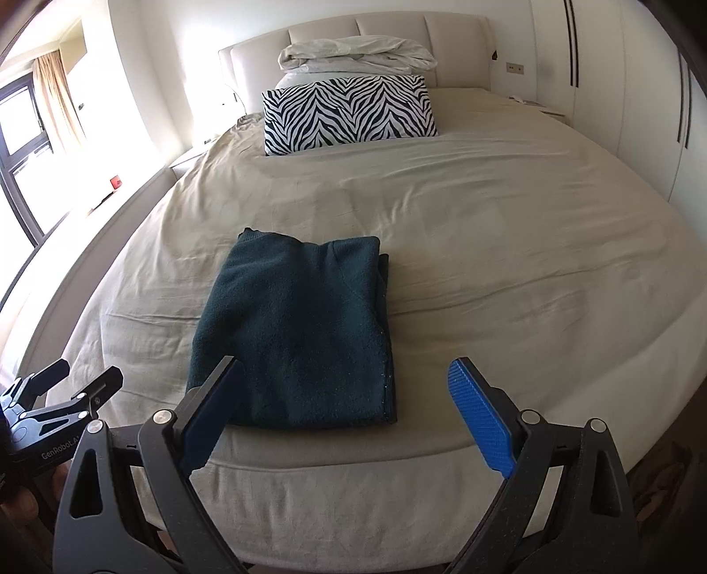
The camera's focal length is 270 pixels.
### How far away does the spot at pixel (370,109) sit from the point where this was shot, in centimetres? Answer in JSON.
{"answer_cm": 77.0}

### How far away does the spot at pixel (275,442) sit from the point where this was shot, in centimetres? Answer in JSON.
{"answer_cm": 25.0}

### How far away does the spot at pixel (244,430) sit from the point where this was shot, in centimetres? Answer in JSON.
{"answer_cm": 26.0}

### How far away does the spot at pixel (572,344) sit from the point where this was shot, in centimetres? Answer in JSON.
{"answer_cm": 24.8}

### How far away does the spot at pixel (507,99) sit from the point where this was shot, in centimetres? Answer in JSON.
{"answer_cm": 107.4}

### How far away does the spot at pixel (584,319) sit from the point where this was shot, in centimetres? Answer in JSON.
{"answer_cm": 26.3}

